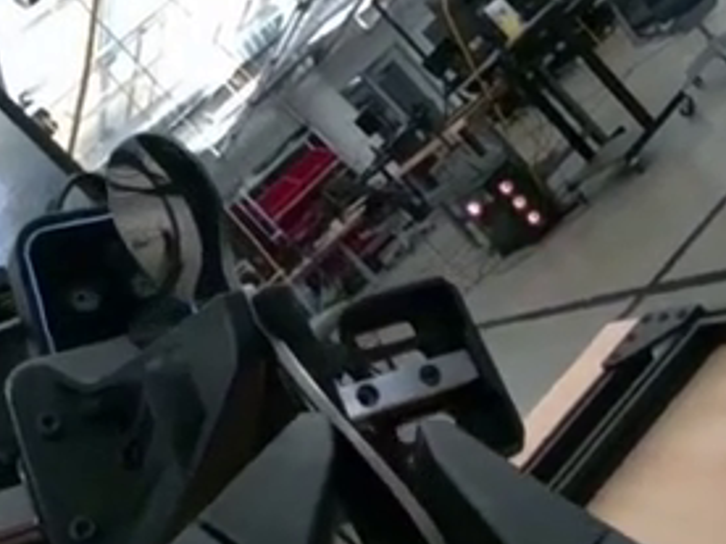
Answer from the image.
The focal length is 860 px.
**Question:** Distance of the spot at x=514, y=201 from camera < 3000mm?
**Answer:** No

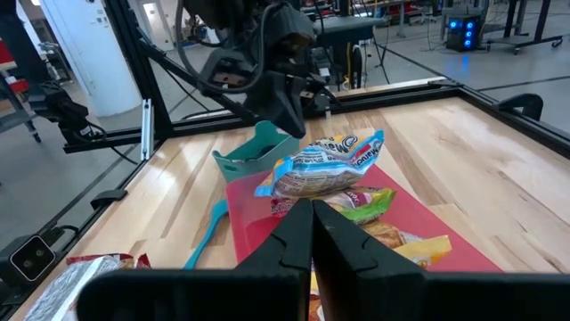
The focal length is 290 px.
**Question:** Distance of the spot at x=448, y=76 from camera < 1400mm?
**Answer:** No

